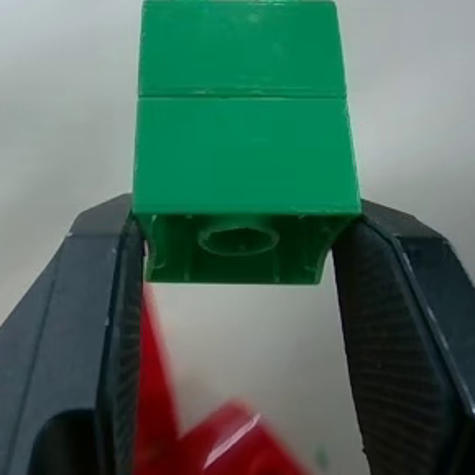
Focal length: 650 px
- How much distance separates the camera from the green block? Round it.
- Roughly 9 centimeters.
- Does a 7 centimeters opening suffice to grasp the green block across its width? Reply YES or NO.
- YES.
